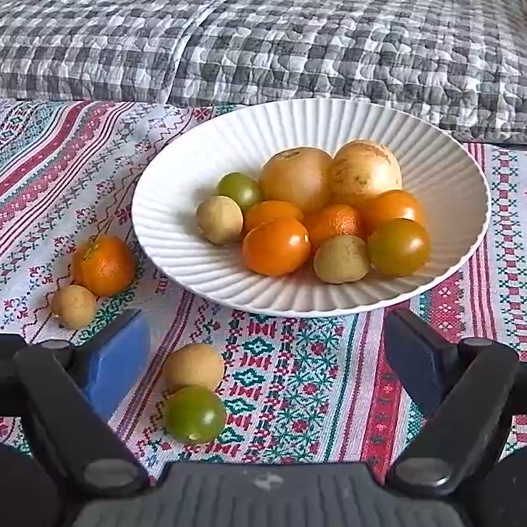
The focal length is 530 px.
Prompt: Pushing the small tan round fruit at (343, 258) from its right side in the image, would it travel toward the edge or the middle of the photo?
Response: The middle

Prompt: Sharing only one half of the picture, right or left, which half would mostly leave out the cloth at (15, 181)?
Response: Right

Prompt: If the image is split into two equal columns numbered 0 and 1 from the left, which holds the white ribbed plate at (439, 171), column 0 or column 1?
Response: Column 1

